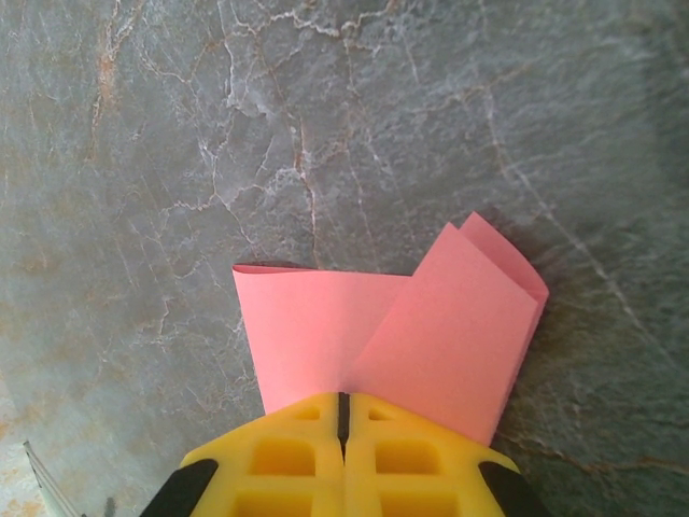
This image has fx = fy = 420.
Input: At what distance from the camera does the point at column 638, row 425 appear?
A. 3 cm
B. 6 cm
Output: B
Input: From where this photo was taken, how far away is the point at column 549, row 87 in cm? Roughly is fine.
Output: 5 cm
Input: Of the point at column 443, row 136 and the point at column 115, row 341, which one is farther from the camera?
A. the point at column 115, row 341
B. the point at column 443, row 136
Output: A
